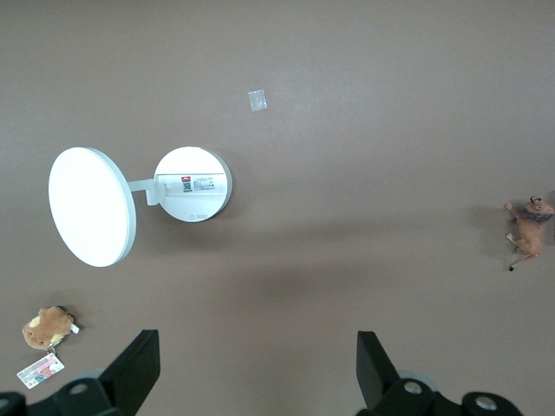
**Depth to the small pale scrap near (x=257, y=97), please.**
53 centimeters

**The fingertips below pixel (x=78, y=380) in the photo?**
no

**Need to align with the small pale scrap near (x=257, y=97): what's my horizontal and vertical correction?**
left 3 centimeters, up 21 centimeters

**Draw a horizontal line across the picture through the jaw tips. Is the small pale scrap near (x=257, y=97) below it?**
no

